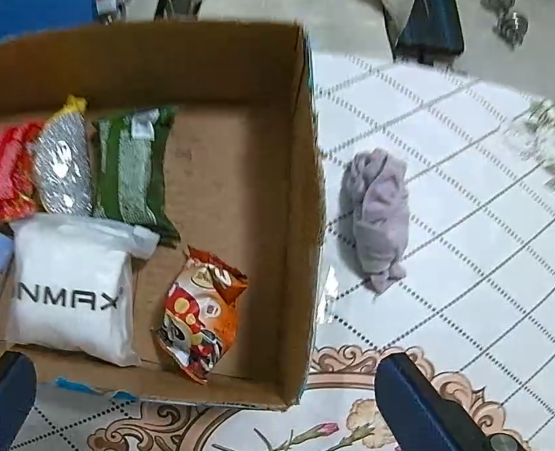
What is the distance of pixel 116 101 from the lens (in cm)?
35.9

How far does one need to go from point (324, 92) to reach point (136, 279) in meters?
0.251

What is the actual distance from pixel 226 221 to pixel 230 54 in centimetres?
13.8

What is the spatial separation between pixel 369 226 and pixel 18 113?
364 mm

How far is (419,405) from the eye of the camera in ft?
0.286

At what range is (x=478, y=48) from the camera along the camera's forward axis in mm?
1336

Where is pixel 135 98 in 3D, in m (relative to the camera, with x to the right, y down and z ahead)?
(-0.130, -0.121, 0.355)

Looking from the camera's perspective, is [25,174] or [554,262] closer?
[25,174]

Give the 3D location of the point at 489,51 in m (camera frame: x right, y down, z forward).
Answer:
(0.847, -0.662, 1.335)

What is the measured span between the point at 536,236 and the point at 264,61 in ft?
1.047

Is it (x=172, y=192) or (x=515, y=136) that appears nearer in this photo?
(x=172, y=192)

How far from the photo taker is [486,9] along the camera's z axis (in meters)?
1.410

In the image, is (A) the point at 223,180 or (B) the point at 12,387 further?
(A) the point at 223,180

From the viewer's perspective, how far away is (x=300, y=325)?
0.247 metres

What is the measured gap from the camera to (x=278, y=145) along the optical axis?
0.361m

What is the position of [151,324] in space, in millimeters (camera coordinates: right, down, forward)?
(-101, 81, 314)

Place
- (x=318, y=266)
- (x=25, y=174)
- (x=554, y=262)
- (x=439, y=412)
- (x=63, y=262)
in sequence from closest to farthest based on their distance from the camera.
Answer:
(x=439, y=412) < (x=318, y=266) < (x=63, y=262) < (x=25, y=174) < (x=554, y=262)

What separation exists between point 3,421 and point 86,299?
0.200 metres

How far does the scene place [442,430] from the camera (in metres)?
0.077

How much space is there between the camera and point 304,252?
26.7 centimetres

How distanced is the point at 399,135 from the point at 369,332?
189mm

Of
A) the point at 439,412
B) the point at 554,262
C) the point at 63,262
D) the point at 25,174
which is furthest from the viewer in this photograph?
the point at 554,262

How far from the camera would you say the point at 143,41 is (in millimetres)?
287
